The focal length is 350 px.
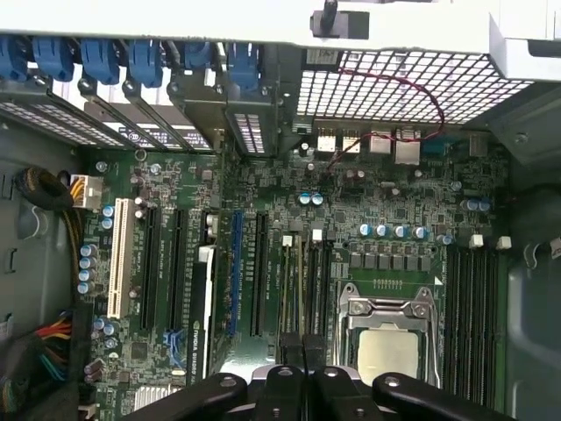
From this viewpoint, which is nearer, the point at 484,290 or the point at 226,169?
the point at 226,169

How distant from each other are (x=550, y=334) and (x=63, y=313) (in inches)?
12.64

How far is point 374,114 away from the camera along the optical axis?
8.64 inches

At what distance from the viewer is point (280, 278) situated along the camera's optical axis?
0.260 m

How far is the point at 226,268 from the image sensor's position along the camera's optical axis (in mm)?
215

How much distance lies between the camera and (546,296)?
22.4 cm

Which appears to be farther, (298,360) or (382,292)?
(382,292)

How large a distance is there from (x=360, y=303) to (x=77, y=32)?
0.228m

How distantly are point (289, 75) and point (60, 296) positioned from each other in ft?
0.717

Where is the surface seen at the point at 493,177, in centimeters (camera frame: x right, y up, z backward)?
(16.5, 2.9, -26.5)

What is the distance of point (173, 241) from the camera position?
258 millimetres

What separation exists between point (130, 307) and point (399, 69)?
236 millimetres

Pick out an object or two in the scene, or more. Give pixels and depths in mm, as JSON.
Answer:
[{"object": "CPU socket", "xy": [386, 337], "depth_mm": 251}]

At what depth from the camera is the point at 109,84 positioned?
0.505 feet

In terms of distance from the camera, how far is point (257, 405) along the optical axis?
3.37 inches

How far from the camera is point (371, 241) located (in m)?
0.261

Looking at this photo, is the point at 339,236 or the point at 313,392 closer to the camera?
the point at 313,392

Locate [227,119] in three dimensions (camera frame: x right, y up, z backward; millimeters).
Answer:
(-26, 49, -177)
